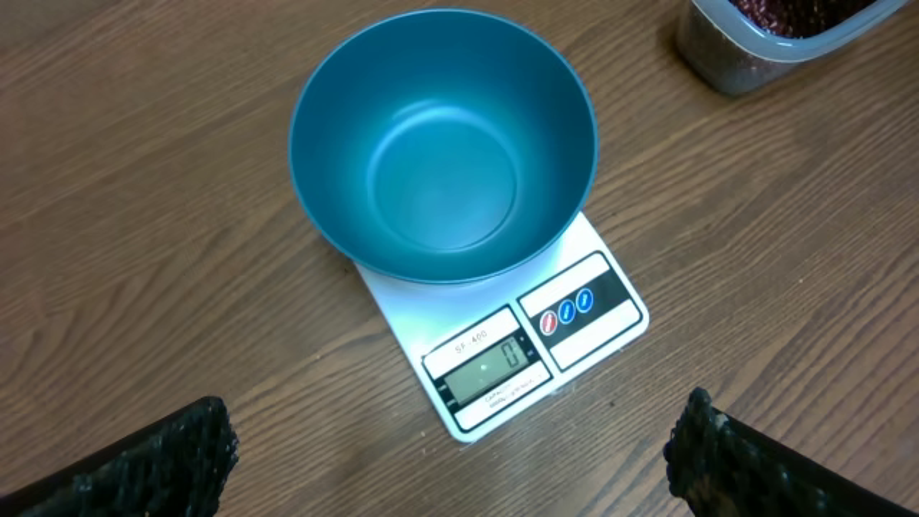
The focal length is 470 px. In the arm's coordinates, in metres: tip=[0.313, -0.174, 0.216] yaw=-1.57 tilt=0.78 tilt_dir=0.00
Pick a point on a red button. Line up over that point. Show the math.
Red button: pixel (550, 320)
Spot straight below the gripper: (460, 419)
Gap right in the picture ≈ 0.059 m
Gap up in the picture ≈ 0.062 m
Picture right, in the arm's axes = (cos(yaw), sin(yaw)) = (cos(-1.57), sin(-1.57)) = (0.001, -1.000)
Picture up, in the arm's axes = (-sin(yaw), cos(yaw)) = (1.000, 0.001)
Move = gap right × picture right + gap up × picture up = 0.059 × (0.001, -1.000) + 0.062 × (1.000, 0.001) = (0.062, -0.059) m
New position = tip + move = (0.313, -0.174) + (0.062, -0.059) = (0.375, -0.233) m
Length of the move = √(0.062² + (-0.059)²) = 0.086 m
Already lined up (within 0.02 m)? 0.086 ≥ 0.02, so no
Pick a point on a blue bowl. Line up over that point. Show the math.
Blue bowl: pixel (445, 145)
Spot straight below the gripper: (460, 419)
Gap right in the picture ≈ -0.011 m
Gap up in the picture ≈ 0.179 m
Picture right, in the arm's axes = (cos(yaw), sin(yaw)) = (cos(-1.57), sin(-1.57)) = (0.001, -1.000)
Picture up, in the arm's axes = (-sin(yaw), cos(yaw)) = (1.000, 0.001)
Move = gap right × picture right + gap up × picture up = -0.011 × (0.001, -1.000) + 0.179 × (1.000, 0.001) = (0.179, 0.011) m
New position = tip + move = (0.313, -0.174) + (0.179, 0.011) = (0.492, -0.163) m
Length of the move = √(0.179² + 0.011²) = 0.179 m
Already lined up (within 0.02 m)? 0.179 ≥ 0.02, so no
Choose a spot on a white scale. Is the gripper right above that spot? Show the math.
White scale: pixel (503, 335)
Spot straight below the gripper: (460, 419)
Gap right in the picture ≈ 0.028 m
Gap up in the picture ≈ 0.052 m
Picture right, in the arm's axes = (cos(yaw), sin(yaw)) = (cos(-1.57), sin(-1.57)) = (0.001, -1.000)
Picture up, in the arm's axes = (-sin(yaw), cos(yaw)) = (1.000, 0.001)
Move = gap right × picture right + gap up × picture up = 0.028 × (0.001, -1.000) + 0.052 × (1.000, 0.001) = (0.052, -0.028) m
New position = tip + move = (0.313, -0.174) + (0.052, -0.028) = (0.365, -0.202) m
Length of the move = √(0.052² + (-0.028)²) = 0.059 m
Lined up (within 0.02 m)? 0.059 ≥ 0.02, so no
